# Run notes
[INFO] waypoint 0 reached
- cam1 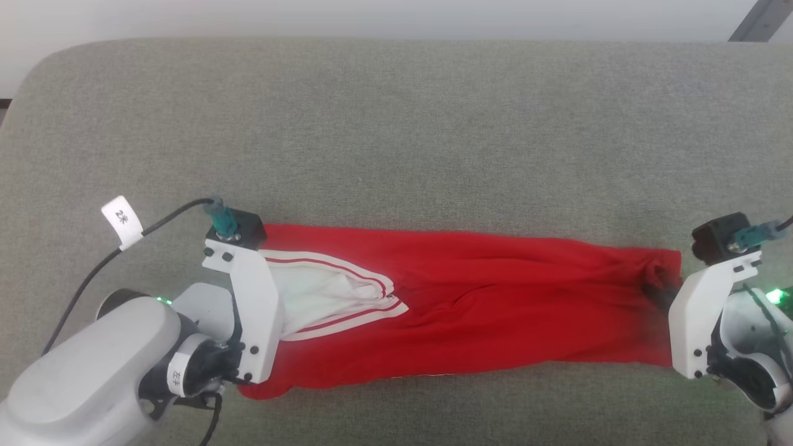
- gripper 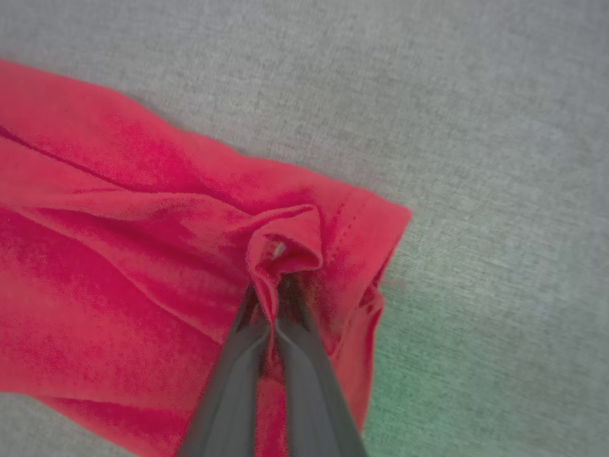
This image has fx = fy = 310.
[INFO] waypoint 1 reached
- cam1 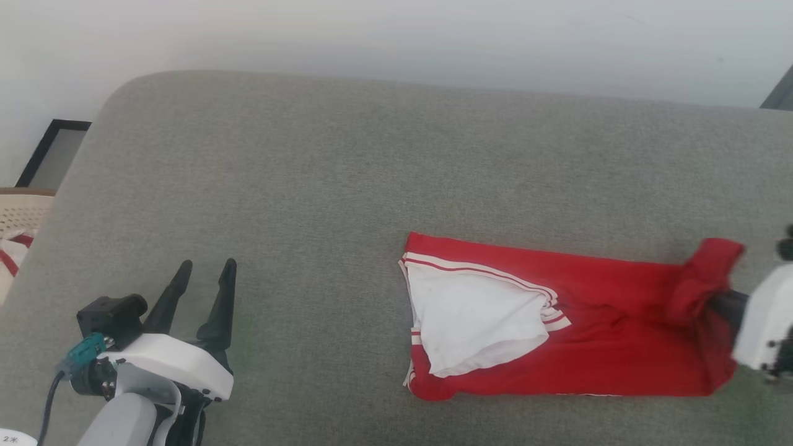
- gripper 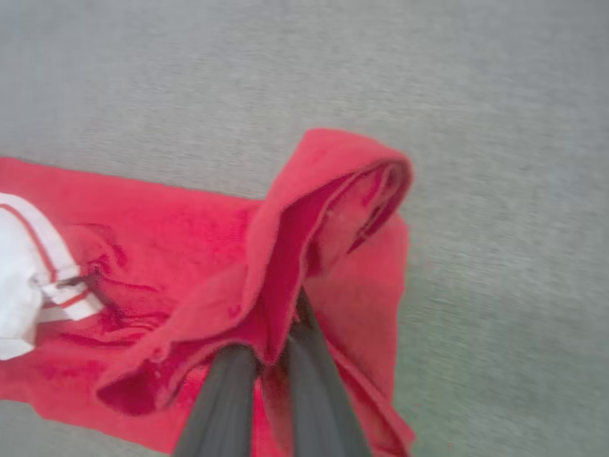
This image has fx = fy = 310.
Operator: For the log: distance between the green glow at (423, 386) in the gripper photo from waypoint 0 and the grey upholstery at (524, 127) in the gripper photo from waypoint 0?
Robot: I get 3.9 inches.
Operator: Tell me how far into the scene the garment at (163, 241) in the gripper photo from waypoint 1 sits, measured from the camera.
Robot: 6.8 inches from the camera.
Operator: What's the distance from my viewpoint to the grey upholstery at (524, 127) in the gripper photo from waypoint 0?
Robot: About 4.8 inches.
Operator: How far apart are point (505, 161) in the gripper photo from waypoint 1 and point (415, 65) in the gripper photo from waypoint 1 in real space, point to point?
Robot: It's about 3.1 inches.
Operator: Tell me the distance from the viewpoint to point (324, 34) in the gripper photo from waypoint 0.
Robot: Around 4.8 inches.
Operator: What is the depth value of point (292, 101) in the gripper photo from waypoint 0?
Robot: The depth is 4.6 inches.
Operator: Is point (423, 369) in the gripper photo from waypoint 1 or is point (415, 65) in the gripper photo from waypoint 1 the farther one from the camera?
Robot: It would be point (415, 65) in the gripper photo from waypoint 1.
